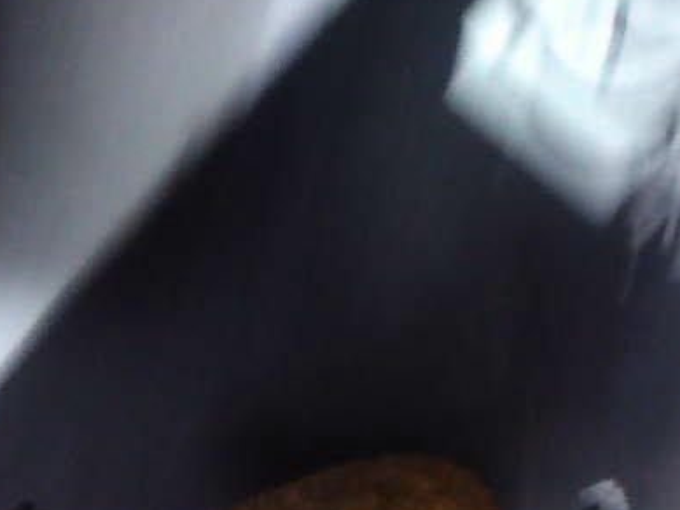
(1) Is it more than 300 millimetres from the camera to the dark mat @ (390, 219)?
Solution: nope
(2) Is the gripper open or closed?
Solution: It isn't clear from this photo whether the gripper is open or closed.
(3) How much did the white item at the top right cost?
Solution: Can't tell from the photo.
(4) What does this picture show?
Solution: It is a blurry view of a dark surface with a pale grey area at the left, a whitish item at the top right, and part of a rounded orange-brown object at the bottom.
